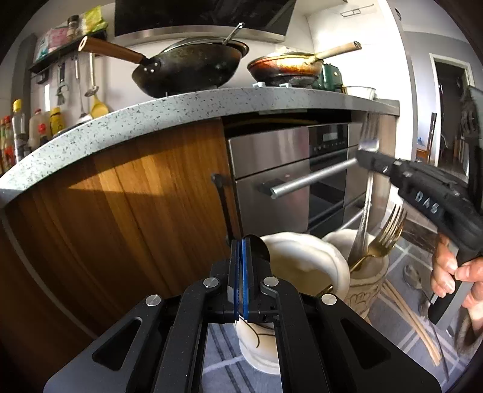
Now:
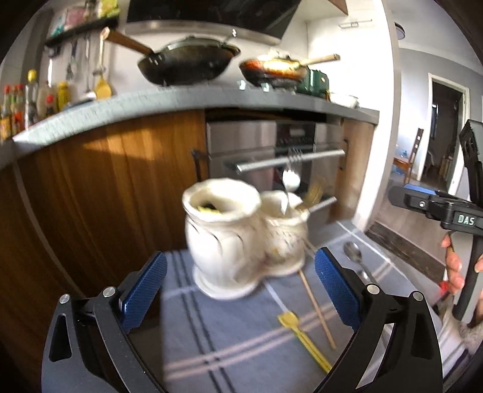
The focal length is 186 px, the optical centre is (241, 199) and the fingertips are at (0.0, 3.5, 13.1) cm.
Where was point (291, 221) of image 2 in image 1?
[374, 278]
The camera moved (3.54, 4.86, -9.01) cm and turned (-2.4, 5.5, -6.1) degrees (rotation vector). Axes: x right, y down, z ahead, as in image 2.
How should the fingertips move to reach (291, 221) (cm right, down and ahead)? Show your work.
In image 1: (374, 278)
Lens distortion: too large to triangulate
Depth by eye ≈ 22.4 cm
Right of the camera ≈ 6.2 cm
Down from the camera ≈ 2.7 cm
From the fingertips = (right, down, depth) - fingertips = (6.2, 2.7, 22.4) - (0.0, 3.5, 13.1) = (6.2, -0.8, 9.3) cm
Between the fingers? no
